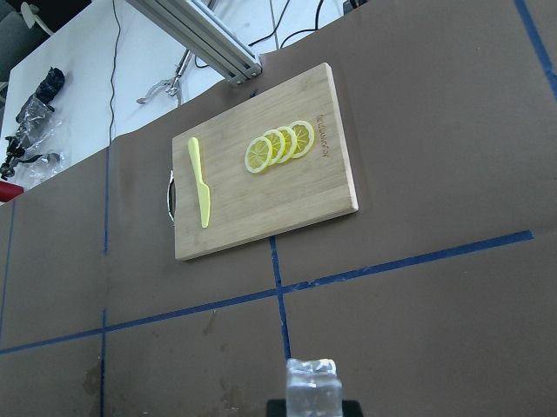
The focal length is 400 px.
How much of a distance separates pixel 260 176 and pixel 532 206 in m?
0.361

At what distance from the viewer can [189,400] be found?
620mm

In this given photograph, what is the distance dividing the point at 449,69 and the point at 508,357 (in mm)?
352

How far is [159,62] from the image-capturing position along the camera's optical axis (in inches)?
41.48

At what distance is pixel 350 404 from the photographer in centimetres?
14.6

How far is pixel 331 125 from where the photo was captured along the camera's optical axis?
1.896 ft

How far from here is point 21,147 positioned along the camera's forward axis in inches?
49.96

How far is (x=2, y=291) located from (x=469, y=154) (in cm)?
110.3

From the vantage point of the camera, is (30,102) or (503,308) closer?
(503,308)

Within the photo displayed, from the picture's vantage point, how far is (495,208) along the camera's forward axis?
454mm

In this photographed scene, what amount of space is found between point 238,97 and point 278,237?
0.887ft

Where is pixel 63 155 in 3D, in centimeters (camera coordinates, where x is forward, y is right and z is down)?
(120.7, -65.0, -15.4)

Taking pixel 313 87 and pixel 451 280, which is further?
pixel 313 87

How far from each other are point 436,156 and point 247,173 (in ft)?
0.930

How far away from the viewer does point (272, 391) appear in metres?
0.548

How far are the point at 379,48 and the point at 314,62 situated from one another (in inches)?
4.11

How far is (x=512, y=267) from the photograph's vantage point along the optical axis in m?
0.432

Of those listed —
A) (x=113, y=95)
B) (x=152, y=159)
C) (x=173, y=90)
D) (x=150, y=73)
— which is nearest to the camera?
(x=152, y=159)

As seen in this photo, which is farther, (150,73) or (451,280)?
(150,73)

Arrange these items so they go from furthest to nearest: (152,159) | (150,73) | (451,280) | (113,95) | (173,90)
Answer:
1. (113,95)
2. (150,73)
3. (173,90)
4. (152,159)
5. (451,280)

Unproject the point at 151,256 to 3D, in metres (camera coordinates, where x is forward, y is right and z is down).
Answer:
(0.742, -0.235, 0.092)

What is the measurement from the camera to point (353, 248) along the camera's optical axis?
534 millimetres

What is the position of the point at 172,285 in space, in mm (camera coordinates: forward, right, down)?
(696, -185, 136)
